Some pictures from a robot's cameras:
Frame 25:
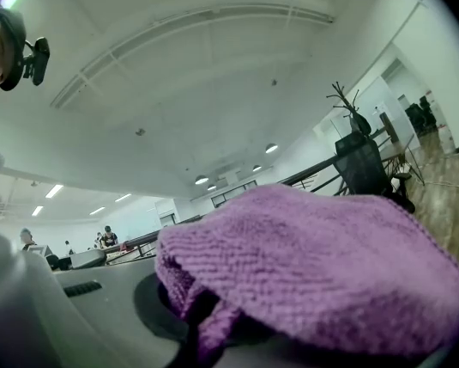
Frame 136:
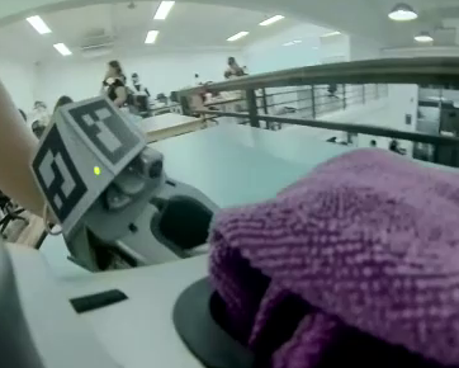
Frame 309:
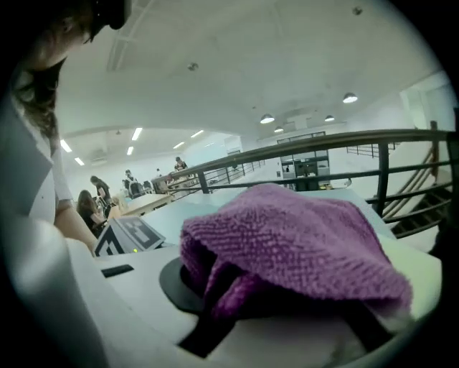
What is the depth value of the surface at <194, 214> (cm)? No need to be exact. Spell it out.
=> Fifty-six centimetres.
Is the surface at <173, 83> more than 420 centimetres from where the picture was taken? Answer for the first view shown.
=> No.
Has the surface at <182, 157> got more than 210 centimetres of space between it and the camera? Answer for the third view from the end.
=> Yes.
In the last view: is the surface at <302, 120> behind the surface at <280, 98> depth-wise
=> Yes.
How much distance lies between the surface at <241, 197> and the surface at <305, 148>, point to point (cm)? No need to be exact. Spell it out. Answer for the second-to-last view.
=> Thirty centimetres.
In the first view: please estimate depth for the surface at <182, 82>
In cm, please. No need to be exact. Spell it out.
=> Two hundred six centimetres.
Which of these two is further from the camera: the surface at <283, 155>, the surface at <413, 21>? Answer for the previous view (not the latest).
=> The surface at <413, 21>.
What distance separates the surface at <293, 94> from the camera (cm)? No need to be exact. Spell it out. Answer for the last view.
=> Three hundred eleven centimetres.
